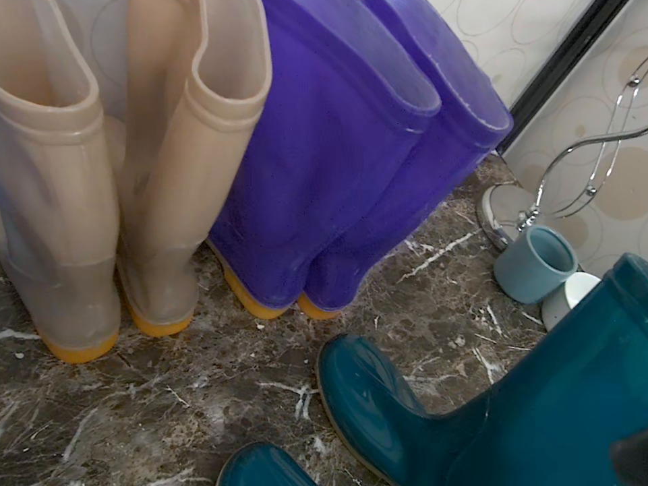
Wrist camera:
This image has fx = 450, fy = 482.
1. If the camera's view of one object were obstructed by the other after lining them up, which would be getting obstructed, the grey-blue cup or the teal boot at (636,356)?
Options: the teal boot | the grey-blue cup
the grey-blue cup
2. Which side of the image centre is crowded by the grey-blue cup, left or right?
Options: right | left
right
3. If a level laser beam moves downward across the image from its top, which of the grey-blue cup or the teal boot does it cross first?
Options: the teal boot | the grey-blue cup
the grey-blue cup
